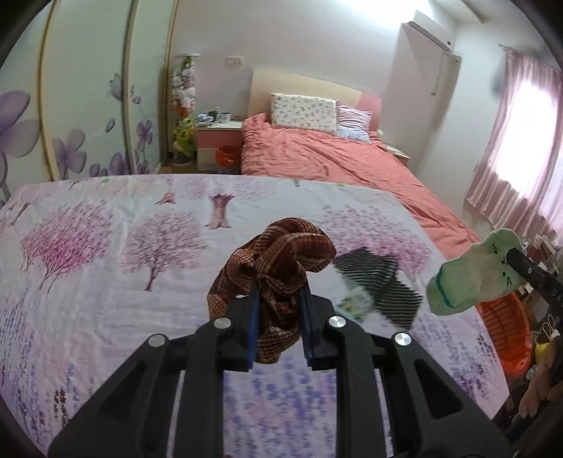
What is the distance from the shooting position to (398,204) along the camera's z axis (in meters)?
0.482

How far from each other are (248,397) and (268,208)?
0.286 metres

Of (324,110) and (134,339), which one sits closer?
(134,339)

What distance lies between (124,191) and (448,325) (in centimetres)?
60.5

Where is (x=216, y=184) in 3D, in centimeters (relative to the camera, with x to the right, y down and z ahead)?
(-12.4, -9.0, 40.4)

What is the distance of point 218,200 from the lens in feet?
1.193

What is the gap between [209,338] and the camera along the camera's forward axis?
0.064 metres

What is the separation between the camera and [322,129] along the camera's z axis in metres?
1.882

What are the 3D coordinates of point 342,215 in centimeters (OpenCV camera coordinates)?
(11.6, -2.9, 39.2)

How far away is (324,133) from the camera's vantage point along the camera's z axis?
6.140 feet

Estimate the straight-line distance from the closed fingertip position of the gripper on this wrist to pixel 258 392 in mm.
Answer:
112

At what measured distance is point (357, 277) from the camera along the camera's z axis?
27.7 cm

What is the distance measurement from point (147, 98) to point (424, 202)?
2.209 m

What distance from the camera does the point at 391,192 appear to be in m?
1.189

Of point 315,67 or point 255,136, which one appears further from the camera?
point 315,67

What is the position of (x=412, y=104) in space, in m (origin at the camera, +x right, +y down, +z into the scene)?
(1.695, -1.623, 2.044)

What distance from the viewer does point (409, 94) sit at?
77.00 inches

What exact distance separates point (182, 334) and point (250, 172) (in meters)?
1.046

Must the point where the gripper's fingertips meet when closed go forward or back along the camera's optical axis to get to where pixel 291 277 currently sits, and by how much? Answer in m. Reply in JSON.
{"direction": "back", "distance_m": 0.024}

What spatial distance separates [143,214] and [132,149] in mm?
1372

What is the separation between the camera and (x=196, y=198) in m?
0.356

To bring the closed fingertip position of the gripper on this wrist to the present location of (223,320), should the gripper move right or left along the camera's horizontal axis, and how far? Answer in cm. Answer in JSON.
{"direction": "left", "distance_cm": 2.1}

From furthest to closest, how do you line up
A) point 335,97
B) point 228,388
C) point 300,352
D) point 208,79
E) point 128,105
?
point 335,97, point 208,79, point 128,105, point 300,352, point 228,388

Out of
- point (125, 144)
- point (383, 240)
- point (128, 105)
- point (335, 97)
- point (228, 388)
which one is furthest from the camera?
point (335, 97)

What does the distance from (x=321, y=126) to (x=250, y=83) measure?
833 mm

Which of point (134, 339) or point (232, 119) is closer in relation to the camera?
point (134, 339)

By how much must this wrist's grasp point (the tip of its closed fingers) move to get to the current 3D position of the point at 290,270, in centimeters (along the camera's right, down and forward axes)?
(0.5, -1.6, -2.5)
